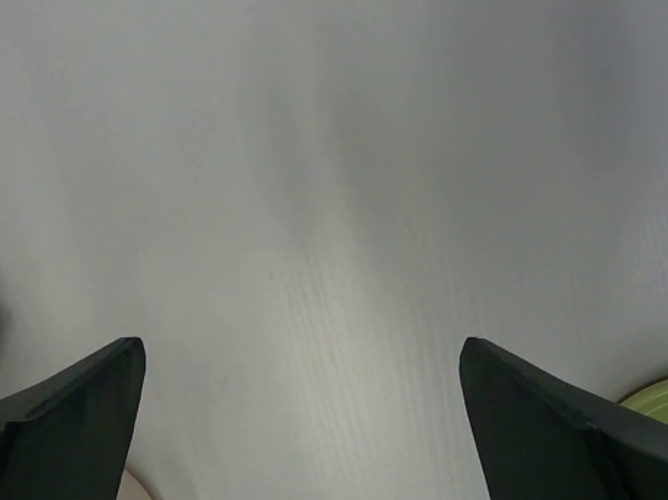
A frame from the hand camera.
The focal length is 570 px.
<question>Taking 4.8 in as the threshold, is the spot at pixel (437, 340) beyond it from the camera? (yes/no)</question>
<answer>yes</answer>
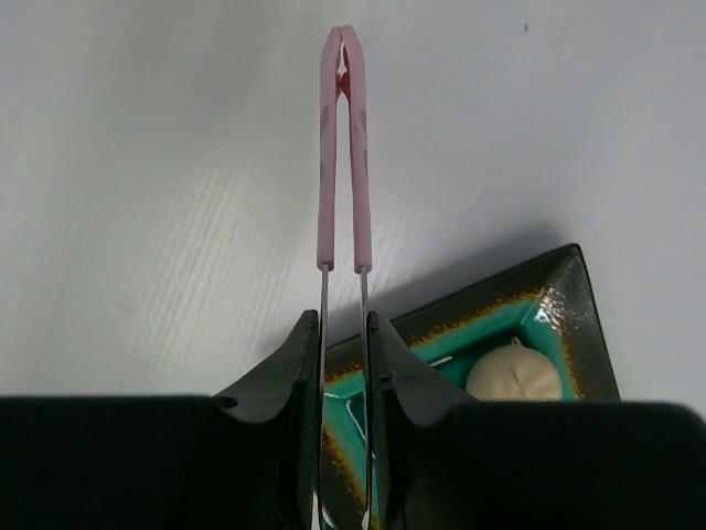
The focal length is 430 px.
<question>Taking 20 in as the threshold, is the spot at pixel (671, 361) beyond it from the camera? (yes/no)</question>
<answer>no</answer>
